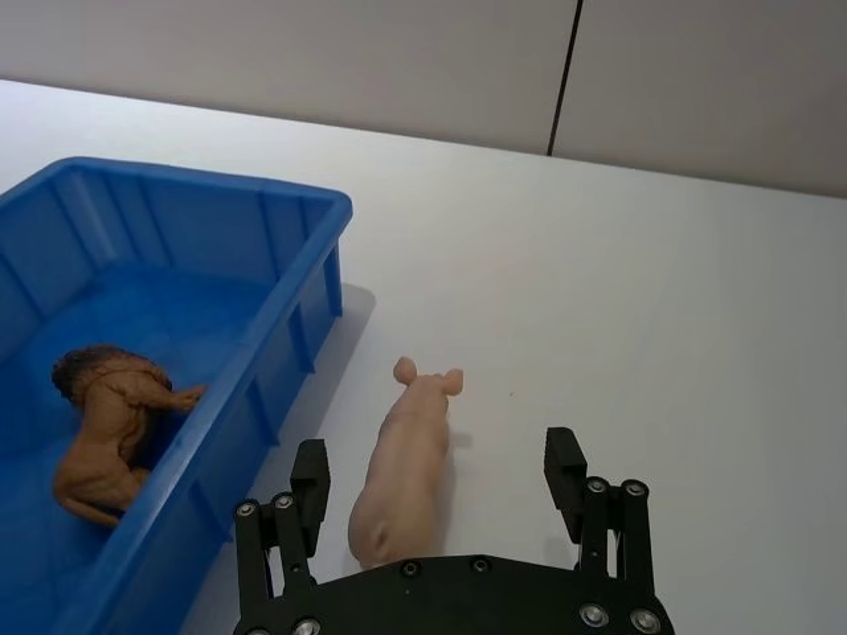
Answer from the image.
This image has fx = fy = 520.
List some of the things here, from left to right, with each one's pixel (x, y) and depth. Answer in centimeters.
1. brown lion figurine: [118, 392], 22.2 cm
2. blue plastic bin: [230, 283], 32.8 cm
3. pink pig figurine: [393, 515], 17.2 cm

